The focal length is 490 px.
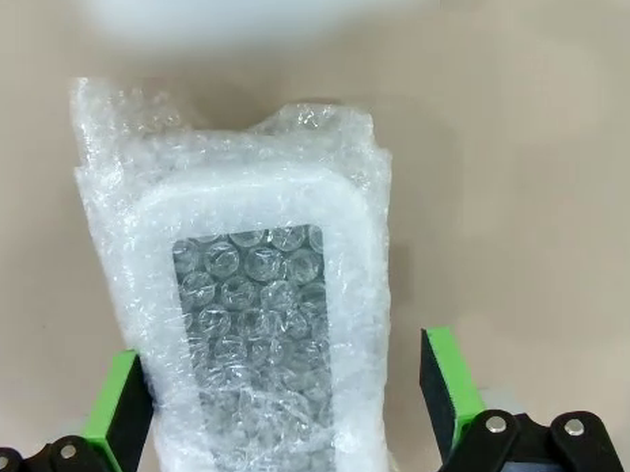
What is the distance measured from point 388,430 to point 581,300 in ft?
0.38

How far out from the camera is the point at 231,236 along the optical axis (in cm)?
12.7

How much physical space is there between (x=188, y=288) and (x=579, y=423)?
10.2 centimetres

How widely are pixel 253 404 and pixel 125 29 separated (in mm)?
134

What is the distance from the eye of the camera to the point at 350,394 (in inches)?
5.79

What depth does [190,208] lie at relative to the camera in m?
0.12

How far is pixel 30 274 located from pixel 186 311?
90 millimetres

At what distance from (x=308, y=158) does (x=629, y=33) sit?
0.595ft

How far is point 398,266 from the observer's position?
0.20m

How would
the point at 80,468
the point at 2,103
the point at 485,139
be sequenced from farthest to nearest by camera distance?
the point at 485,139, the point at 2,103, the point at 80,468

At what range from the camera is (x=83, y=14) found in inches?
5.94

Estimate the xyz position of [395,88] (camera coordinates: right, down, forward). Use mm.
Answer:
(31, -55, 179)

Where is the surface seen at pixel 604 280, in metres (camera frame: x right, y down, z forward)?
(0.150, 0.024, 0.225)

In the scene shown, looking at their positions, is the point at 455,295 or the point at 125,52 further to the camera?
the point at 455,295

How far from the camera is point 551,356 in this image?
23.1 cm

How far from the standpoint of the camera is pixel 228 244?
0.13 metres

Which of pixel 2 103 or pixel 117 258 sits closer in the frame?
pixel 117 258

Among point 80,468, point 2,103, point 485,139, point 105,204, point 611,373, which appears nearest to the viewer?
point 80,468

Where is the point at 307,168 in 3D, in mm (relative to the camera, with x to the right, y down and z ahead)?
(-2, -17, 128)

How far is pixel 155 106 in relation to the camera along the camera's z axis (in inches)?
6.51

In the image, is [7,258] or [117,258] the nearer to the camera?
[117,258]

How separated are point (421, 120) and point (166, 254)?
0.365 ft

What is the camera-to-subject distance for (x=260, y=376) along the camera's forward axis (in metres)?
0.14
